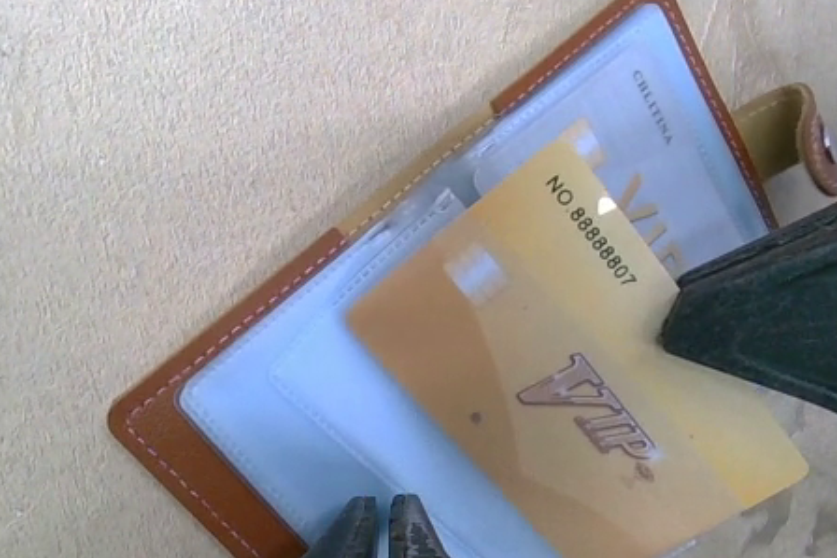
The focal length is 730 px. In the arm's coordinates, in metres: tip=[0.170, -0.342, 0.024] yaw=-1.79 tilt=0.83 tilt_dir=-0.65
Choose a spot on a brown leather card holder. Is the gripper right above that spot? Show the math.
Brown leather card holder: at (217, 495)
Where the gripper would land: (361, 497)
Offset right in the image ~ -0.031 m
Offset up in the image ~ 0.004 m
Image right, in the arm's axes = (cos(yaw), sin(yaw)) = (cos(-1.79), sin(-1.79)) = (-0.217, -0.976)
Image up, in the arm's axes = (-sin(yaw), cos(yaw)) = (0.976, -0.217)
Move = offset right * image right + offset up * image up = -0.031 * (-0.217, -0.976) + 0.004 * (0.976, -0.217) = (0.011, 0.029) m
New position = tip + move = (0.170, -0.342) + (0.011, 0.029) = (0.181, -0.313) m
Distance to move = sqrt(0.011**2 + 0.029**2) = 0.031 m
Lined up (within 0.02 m)? 0.031 >= 0.02, so no
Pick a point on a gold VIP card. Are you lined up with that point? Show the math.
Gold VIP card: at (563, 402)
Where the gripper would land: (361, 497)
Offset right in the image ~ 0.031 m
Offset up in the image ~ 0.023 m
Image right, in the arm's axes = (cos(yaw), sin(yaw)) = (cos(-1.79), sin(-1.79)) = (-0.217, -0.976)
Image up, in the arm's axes = (-sin(yaw), cos(yaw)) = (0.976, -0.217)
Move = offset right * image right + offset up * image up = 0.031 * (-0.217, -0.976) + 0.023 * (0.976, -0.217) = (0.016, -0.035) m
New position = tip + move = (0.170, -0.342) + (0.016, -0.035) = (0.186, -0.377) m
Distance to move = sqrt(0.016**2 + (-0.035)**2) = 0.038 m
Lined up (within 0.02 m)? 0.038 >= 0.02, so no
